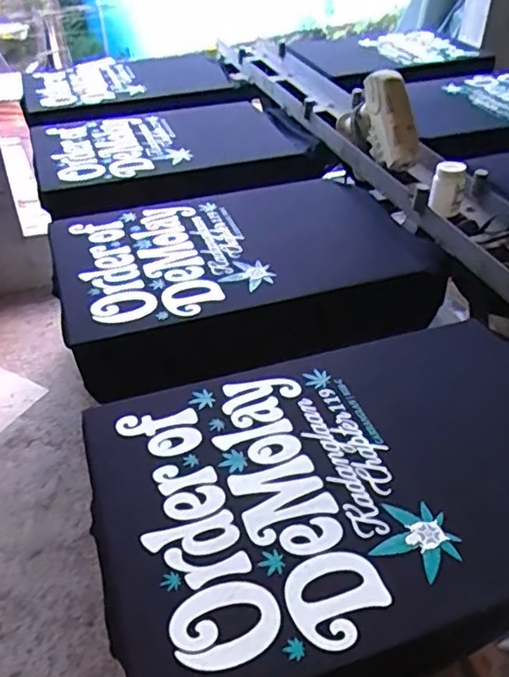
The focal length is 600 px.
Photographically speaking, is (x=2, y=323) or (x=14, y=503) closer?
(x=14, y=503)

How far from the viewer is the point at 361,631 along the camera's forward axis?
56.2cm

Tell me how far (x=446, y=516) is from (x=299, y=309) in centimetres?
48.3

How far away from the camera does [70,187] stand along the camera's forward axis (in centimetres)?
139.5

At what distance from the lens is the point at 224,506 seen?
0.674 meters

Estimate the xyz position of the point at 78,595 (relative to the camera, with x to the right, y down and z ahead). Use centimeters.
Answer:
(-44.9, 65.9, 151.0)

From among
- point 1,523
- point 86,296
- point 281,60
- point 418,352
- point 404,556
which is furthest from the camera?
point 281,60

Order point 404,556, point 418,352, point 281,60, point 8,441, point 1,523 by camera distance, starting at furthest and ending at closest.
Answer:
point 281,60 → point 8,441 → point 1,523 → point 418,352 → point 404,556

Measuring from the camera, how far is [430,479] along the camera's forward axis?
69.8 cm

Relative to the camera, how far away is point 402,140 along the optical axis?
4.661 ft

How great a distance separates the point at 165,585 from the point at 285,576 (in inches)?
4.79

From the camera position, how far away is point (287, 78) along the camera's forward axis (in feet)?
7.307

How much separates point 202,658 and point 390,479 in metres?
0.293

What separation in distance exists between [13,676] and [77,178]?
1162 millimetres

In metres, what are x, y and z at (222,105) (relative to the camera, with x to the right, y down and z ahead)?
(-0.098, -0.721, 1.871)

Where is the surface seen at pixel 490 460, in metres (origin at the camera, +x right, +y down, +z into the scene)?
(0.279, 0.145, 0.706)

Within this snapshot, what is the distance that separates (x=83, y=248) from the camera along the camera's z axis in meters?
1.145

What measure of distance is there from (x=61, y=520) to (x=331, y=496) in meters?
1.227

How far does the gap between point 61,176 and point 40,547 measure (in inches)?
38.79

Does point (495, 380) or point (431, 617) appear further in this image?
point (495, 380)

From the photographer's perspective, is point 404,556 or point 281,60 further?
point 281,60

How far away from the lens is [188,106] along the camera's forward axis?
184.7 centimetres

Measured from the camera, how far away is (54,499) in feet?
5.723
